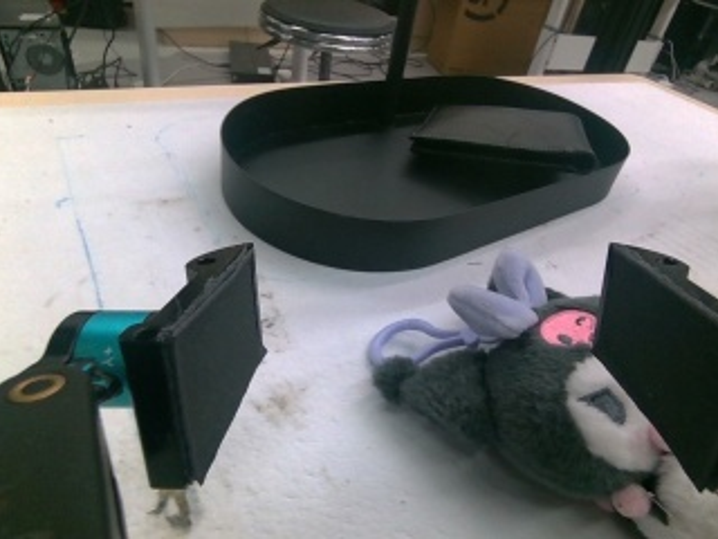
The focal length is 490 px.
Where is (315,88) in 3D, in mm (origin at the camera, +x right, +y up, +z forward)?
(-28, 119, 323)

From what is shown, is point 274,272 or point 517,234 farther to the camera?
point 517,234

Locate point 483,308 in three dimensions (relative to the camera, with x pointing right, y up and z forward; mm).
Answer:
(41, -13, 157)

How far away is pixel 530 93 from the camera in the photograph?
0.398 meters

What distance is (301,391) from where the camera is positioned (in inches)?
7.01

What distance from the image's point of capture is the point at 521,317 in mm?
153

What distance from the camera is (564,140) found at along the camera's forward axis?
306 millimetres

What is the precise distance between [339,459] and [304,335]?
0.181 ft

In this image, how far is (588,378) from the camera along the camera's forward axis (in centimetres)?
13.7

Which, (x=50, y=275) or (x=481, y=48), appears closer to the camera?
(x=50, y=275)

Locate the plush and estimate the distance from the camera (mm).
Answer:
(517,389), 143 mm

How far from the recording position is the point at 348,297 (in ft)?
0.721

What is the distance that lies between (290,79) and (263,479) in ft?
6.813

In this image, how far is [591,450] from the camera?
0.129 metres

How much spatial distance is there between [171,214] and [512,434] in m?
0.191

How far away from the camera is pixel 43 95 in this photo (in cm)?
32.8

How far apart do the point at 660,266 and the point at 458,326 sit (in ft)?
0.427

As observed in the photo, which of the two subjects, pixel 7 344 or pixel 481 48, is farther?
pixel 481 48
